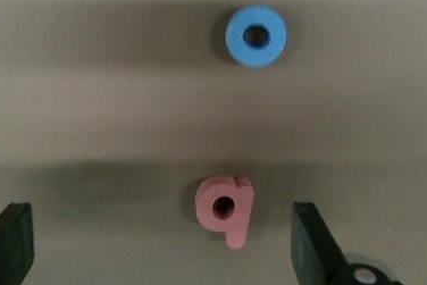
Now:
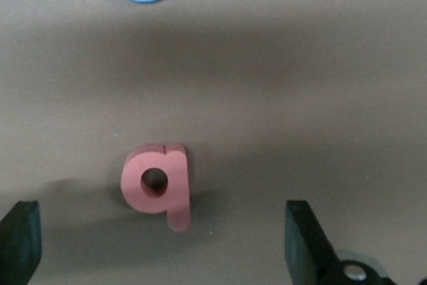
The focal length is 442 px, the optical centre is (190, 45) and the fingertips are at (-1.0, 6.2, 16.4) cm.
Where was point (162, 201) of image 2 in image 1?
[226, 223]
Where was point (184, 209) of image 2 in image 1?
[242, 232]
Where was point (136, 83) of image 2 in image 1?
[225, 127]
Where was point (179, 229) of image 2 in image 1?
[234, 247]
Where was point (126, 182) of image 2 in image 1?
[200, 203]
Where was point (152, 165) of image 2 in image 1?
[225, 194]
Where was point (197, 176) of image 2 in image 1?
[255, 207]
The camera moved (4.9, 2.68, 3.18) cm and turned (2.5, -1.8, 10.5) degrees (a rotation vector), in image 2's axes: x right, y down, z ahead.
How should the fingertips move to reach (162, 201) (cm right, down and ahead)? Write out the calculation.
Match in image 1: (226, 223)
Lens distortion: small
Without the rotation = (226, 223) rotated by (-2.5, 1.8, -10.5) degrees = (275, 235)
Parallax in x = 275 - 162 = 113 px
Pixels from centre = 275 - 190 = 85 px
Depth = (focal length × move right - pixels from centre × move ahead) / parallax = (442 × 4.9 - 85 × 3.18) / 113 = (2165.8 - 270.3) / 113 = 1895.5 / 113 = 16.8 cm
Right of the camera = (x - centre x) × depth / focal length = (162 - 190) × 16.8 / 442 = -1.1 cm
Down from the camera = (y - centre y) × depth / focal length = (201 - 45) × 16.8 / 442 = 5.9 cm
From the fingertips = (right, down, depth) - fingertips = (-1.1, 5.9, 16.8) - (-1.0, 6.2, 16.4) = (-0.1, -0.3, 0.4) cm
Would the fingertips close on that exact spot? yes
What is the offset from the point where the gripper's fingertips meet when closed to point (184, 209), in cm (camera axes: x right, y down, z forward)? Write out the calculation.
Match in image 1: (242, 232)
Lens distortion: small
Without the rotation = (242, 232) rotated by (-2.5, 1.8, -10.5) degrees = (293, 242)
Parallax in x = 293 - 184 = 109 px
Pixels from centre = 293 - 190 = 103 px
Depth = (focal length × move right - pixels from centre × move ahead) / parallax = (442 × 4.9 - 103 × 3.18) / 109 = (2165.8 - 327.54) / 109 = 1838.26 / 109 = 16.9 cm
Right of the camera = (x - centre x) × depth / focal length = (184 - 190) × 16.9 / 442 = -0.2 cm
Down from the camera = (y - centre y) × depth / focal length = (209 - 45) × 16.9 / 442 = 6.3 cm
From the fingertips = (right, down, depth) - fingertips = (-0.2, 6.3, 16.9) - (-1.0, 6.2, 16.4) = (0.8, 0.1, 0.5) cm
Would the fingertips close on that exact spot? yes
